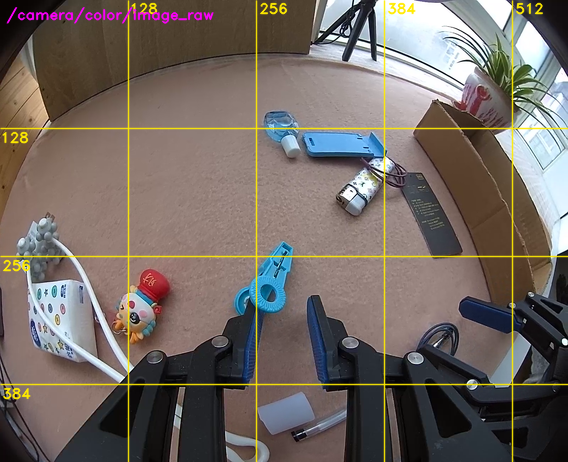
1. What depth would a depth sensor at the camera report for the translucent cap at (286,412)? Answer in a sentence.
The camera is 9.7 cm from the translucent cap at (286,412).
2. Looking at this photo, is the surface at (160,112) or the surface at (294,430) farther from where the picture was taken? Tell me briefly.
Farther: the surface at (160,112)
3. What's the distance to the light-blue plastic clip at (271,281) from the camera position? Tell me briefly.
11.3 cm.
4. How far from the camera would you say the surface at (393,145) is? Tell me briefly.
Approximately 21.3 cm.
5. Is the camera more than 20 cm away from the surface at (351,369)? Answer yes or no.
No.
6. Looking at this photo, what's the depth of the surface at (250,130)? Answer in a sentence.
The depth is 18.9 cm.
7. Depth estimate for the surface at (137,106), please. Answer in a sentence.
Its depth is about 19.5 cm.
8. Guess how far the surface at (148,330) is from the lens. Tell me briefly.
10.4 cm, roughly.
